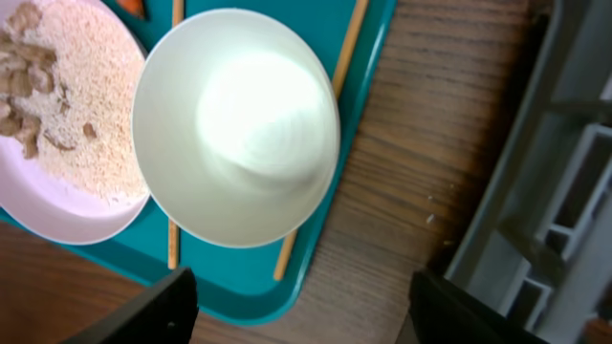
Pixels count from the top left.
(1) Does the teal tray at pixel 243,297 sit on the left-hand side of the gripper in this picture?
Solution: yes
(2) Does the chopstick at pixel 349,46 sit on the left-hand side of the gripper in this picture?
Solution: no
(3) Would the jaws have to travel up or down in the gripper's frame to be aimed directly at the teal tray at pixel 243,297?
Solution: down
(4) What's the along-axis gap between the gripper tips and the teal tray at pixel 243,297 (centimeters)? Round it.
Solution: 10 cm
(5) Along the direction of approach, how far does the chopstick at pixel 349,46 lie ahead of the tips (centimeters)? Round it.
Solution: 12 cm
